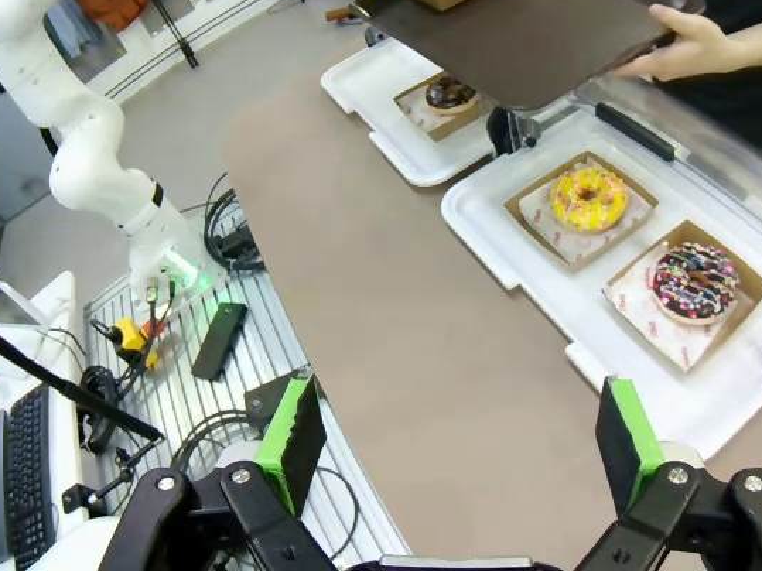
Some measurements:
When it comes to actual width, the wider of the cardboard box located at 512,204 and the chocolate donut located at 694,280 is the cardboard box.
Horizontally in the image, the cardboard box located at 512,204 is, relative to the chocolate donut located at 694,280, to the left.
To get the yellow donut located at 588,199 to the position of the chocolate donut located at 694,280, move it in camera terms 0.081 m right, 0.091 m down and 0.122 m back.
